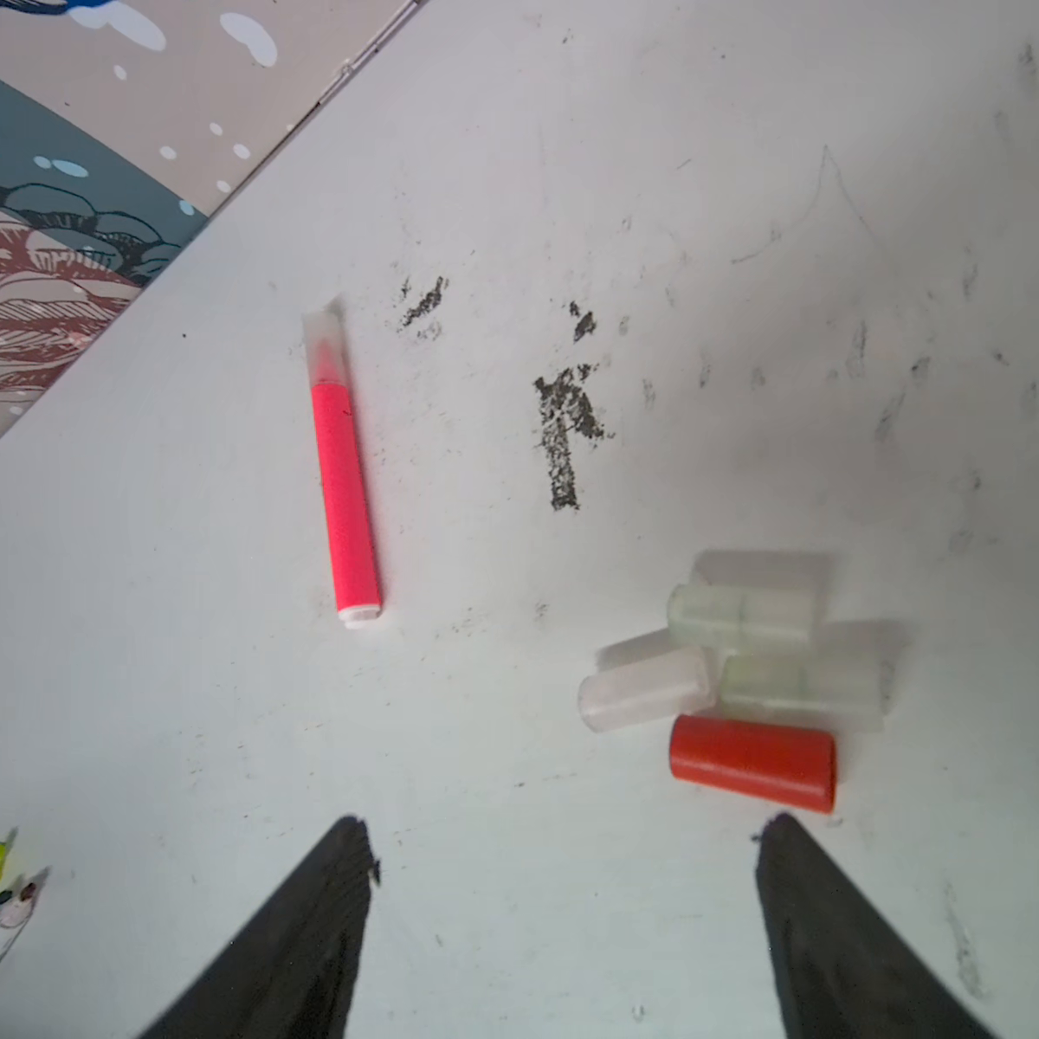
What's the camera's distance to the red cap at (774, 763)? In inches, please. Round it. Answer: Approx. 5 in.
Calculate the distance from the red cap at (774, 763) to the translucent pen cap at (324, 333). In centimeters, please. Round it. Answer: Approx. 24 cm.
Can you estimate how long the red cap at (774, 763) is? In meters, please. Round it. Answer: Approx. 0.04 m.
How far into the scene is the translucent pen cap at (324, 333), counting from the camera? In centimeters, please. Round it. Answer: Approx. 27 cm.
